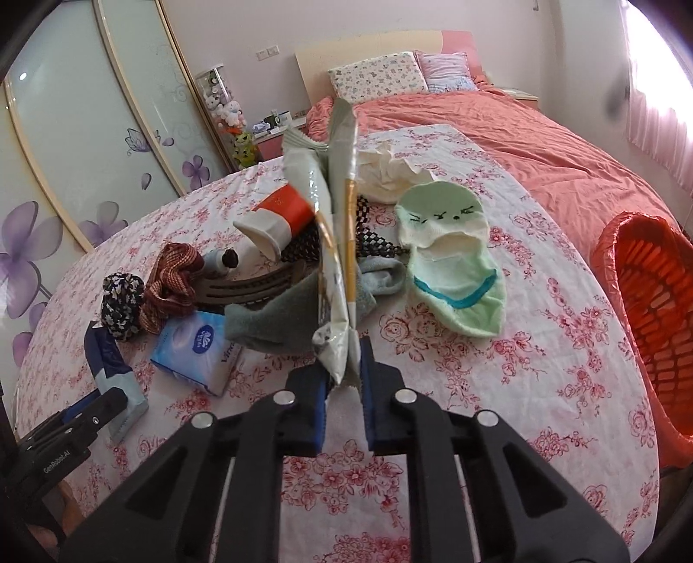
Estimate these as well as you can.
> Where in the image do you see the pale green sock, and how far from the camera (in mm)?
(451,260), 168 mm
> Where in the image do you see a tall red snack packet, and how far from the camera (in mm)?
I'd need a view that shows the tall red snack packet, and this one doesn't.
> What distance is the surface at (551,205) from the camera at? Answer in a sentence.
It's 513 mm away.
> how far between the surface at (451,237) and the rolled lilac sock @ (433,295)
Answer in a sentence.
No rolled lilac sock in view, so I can't say.
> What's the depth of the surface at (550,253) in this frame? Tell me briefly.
Depth: 155 mm.
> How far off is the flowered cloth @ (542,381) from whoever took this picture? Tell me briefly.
Somewhere near 106 mm.
